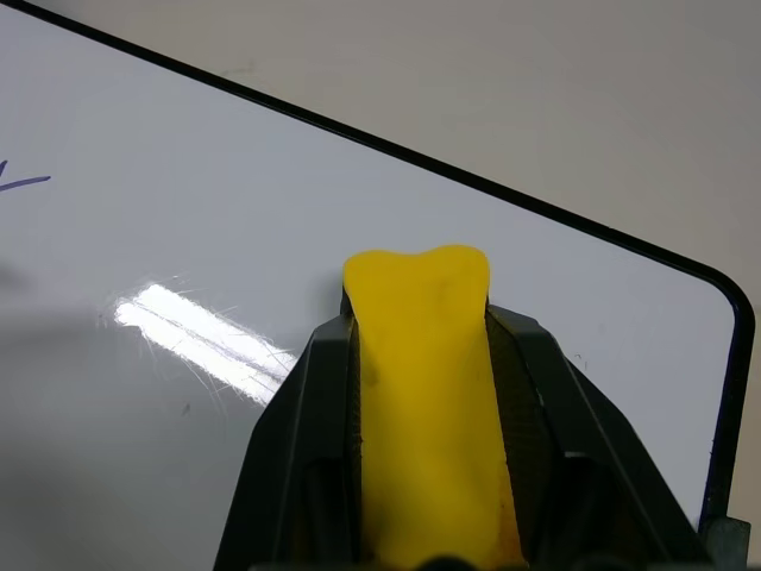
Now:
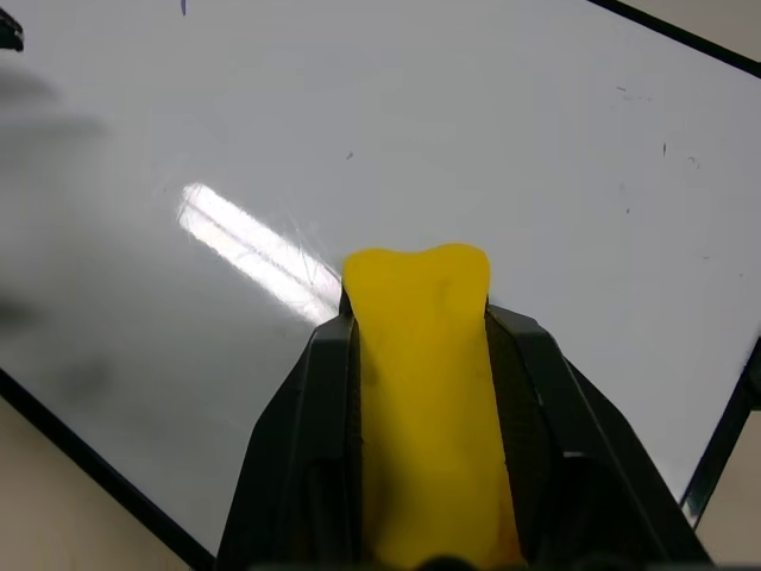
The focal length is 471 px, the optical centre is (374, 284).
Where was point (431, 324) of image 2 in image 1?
moved
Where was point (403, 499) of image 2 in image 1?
moved
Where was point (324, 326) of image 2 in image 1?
on the gripper
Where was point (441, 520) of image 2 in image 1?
moved
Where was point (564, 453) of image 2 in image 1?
on the gripper
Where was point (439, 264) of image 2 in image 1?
moved
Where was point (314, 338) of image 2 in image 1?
on the gripper
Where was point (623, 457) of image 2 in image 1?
on the gripper
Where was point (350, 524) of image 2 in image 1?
on the gripper
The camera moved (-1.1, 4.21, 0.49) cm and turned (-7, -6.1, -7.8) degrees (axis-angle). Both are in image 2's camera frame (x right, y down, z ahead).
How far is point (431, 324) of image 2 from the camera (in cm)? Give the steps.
In image 1: it moved, so can't triangulate
Estimated depth ~ 9.7 cm
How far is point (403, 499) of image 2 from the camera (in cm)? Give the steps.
In image 1: it moved, so can't triangulate
Estimated depth ~ 8.2 cm
